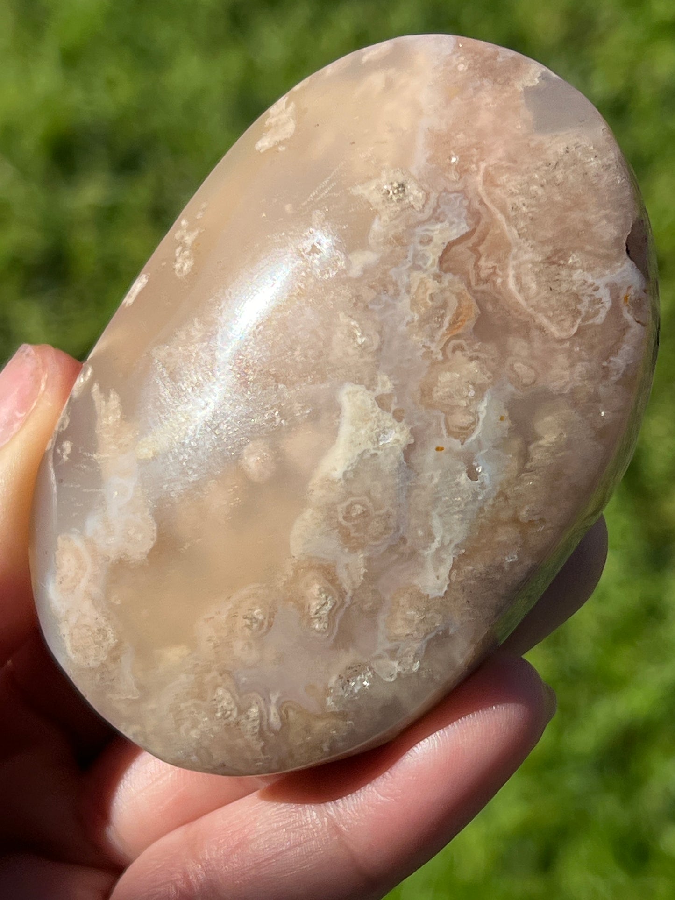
Question: Is the pink stone seen at (351, 413) more than 0.03 m wide, edge to edge? Answer yes or no.
Answer: yes

Question: What depth does the camera see the pink stone seen at (351, 413) at?
Answer: 0.133 m

Question: Check the length of the pink stone seen at (351, 413).
Answer: 0.073 m

